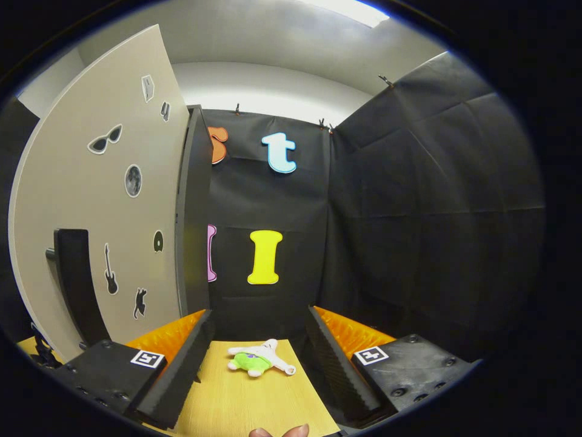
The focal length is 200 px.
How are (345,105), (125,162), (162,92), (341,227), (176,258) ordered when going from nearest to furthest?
(125,162) → (162,92) → (176,258) → (341,227) → (345,105)

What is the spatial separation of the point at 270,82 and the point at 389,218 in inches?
49.40

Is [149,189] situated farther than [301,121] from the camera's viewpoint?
No

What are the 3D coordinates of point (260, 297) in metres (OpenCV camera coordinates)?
(-0.146, 0.466, 0.923)

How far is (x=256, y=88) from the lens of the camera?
1.014 metres

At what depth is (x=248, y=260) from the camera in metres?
0.909

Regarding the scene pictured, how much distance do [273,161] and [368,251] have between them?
2.186ft

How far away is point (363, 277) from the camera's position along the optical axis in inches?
30.82

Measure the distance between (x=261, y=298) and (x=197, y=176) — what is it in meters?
0.769

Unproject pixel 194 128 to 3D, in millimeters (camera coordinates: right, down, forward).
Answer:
(-217, -248, 375)

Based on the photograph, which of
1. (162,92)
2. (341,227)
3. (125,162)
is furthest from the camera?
(341,227)

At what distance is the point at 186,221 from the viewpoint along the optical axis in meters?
0.378

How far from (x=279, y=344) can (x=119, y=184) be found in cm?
91.3

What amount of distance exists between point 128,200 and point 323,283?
1.035 m

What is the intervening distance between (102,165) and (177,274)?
30.9 cm

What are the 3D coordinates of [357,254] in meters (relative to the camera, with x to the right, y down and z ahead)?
(0.313, 0.183, 0.845)

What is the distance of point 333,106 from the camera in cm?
123.2

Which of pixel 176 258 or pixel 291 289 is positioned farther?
pixel 291 289

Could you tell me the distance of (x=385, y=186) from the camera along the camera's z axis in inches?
27.68

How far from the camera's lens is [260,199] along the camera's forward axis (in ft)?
3.085

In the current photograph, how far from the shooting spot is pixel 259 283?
925mm

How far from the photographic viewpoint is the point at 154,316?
21.4 centimetres

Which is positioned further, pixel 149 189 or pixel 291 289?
pixel 291 289
